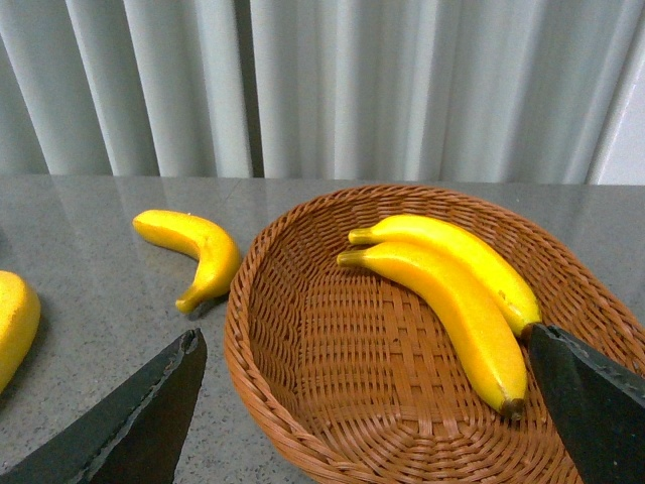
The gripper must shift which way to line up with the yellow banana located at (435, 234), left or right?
right

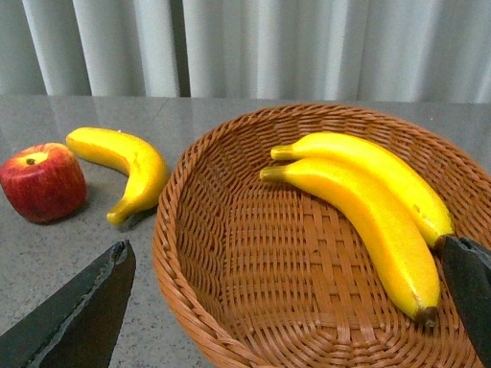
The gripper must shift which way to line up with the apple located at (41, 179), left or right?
left

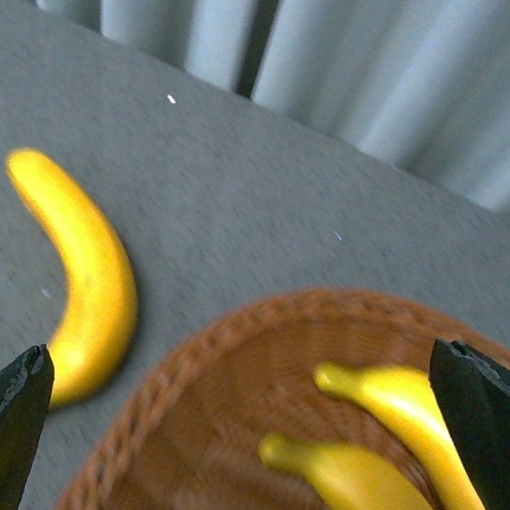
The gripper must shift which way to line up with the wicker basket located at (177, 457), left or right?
left

